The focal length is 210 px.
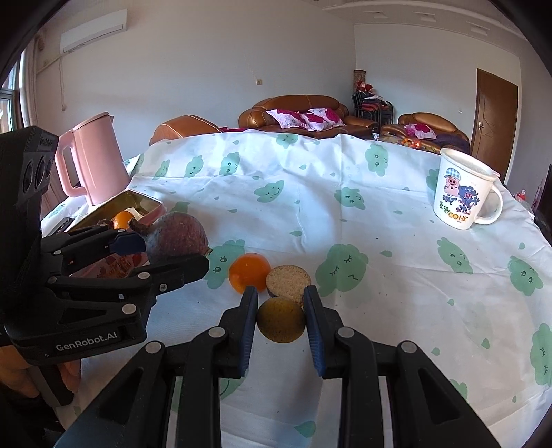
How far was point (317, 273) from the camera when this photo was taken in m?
0.188

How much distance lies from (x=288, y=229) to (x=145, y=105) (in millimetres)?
2478

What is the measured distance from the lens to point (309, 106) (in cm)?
268.4

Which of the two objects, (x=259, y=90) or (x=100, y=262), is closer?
(x=100, y=262)

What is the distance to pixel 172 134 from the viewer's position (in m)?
1.185

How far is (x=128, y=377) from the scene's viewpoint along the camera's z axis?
1.77 inches

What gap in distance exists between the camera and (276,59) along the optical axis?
2272 millimetres

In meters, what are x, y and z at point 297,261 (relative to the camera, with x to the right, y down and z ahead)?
(0.018, 0.023, 0.204)

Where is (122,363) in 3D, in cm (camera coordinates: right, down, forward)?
(-12.9, 10.4, 11.5)

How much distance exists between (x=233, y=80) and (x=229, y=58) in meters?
0.333

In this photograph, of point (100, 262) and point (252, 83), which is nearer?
point (100, 262)

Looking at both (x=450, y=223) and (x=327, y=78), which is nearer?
(x=450, y=223)

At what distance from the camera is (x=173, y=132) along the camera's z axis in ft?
3.867

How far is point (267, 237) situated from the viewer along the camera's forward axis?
0.235 m

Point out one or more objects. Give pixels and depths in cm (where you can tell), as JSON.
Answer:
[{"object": "orange fruit", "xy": [248, 273], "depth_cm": 15.8}, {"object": "white cartoon mug", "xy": [464, 191]}, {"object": "tin", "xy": [145, 203]}, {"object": "pink kettle", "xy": [93, 158]}, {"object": "yellow-green round fruit", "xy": [281, 319], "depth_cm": 10.1}]

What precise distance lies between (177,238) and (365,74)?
4928 millimetres

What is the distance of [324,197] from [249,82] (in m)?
2.864

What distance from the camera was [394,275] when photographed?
17.6 centimetres
